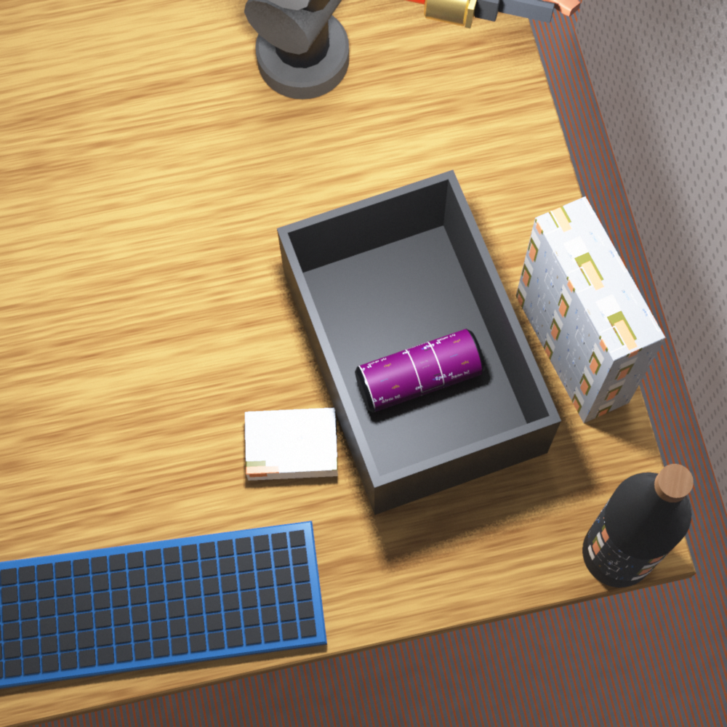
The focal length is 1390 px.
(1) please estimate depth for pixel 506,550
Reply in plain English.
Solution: Around 1.5 m.
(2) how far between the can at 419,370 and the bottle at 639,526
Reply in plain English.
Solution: Roughly 0.3 m in a straight line.
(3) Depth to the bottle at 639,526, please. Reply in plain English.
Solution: It's about 1.3 m away.
